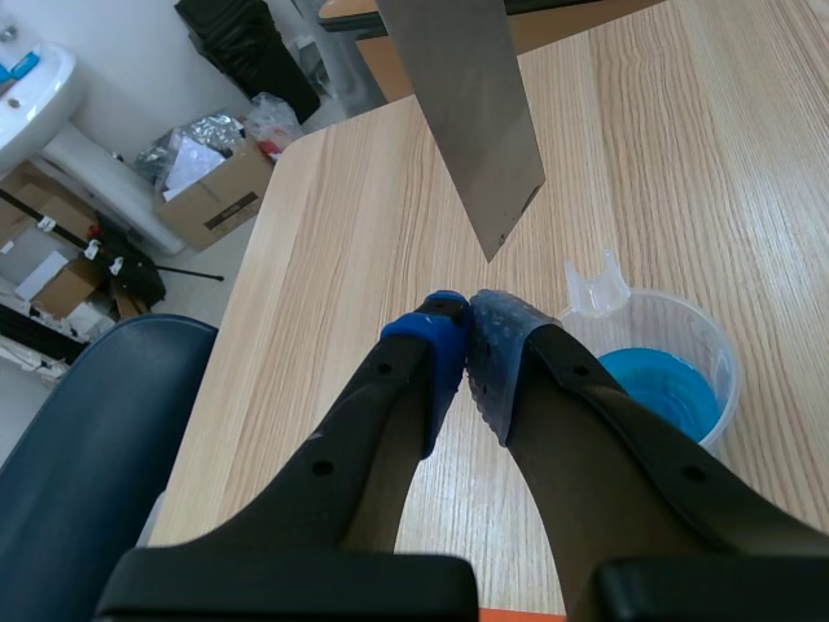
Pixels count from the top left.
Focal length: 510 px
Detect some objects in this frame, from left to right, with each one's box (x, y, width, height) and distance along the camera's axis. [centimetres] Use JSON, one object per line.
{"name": "white sink", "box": [0, 43, 83, 131], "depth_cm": 164.1}
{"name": "dark blue chair", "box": [0, 315, 216, 307], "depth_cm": 47.2}
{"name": "cardboard box", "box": [0, 162, 98, 87], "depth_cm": 187.9}
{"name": "cardboard box", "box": [32, 258, 74, 61], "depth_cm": 183.8}
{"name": "clear plastic bag", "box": [135, 110, 107, 77], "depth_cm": 199.8}
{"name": "cardboard box", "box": [155, 141, 117, 109], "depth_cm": 196.0}
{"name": "black trash bin", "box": [175, 0, 145, 123], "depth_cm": 195.7}
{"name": "clear plastic bag", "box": [244, 92, 59, 70], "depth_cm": 199.4}
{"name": "clear plastic measuring cup", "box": [558, 250, 183, 200], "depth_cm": 27.9}
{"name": "blue liquid", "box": [600, 349, 120, 93], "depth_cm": 28.8}

